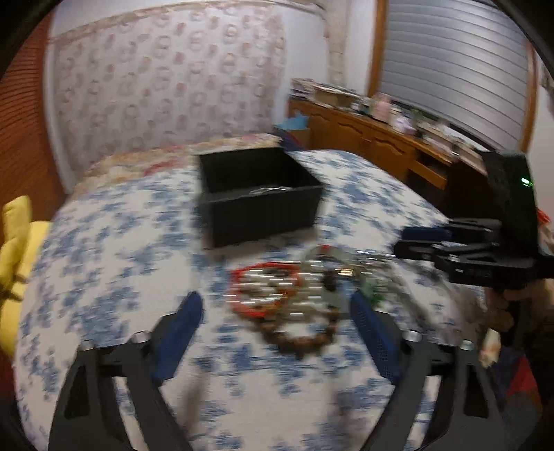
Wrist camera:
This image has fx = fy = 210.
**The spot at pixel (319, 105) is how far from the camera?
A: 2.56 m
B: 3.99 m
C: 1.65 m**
C

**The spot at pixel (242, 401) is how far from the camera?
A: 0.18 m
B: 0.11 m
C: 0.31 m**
B

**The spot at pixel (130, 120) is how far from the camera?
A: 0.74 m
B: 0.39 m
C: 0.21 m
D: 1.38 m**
D

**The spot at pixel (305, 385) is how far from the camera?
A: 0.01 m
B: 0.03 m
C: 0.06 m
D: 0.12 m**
D

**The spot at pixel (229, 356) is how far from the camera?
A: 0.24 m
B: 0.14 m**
B

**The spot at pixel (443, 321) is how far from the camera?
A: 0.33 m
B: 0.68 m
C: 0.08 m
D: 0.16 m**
D

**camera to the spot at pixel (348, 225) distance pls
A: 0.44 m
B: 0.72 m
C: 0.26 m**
C

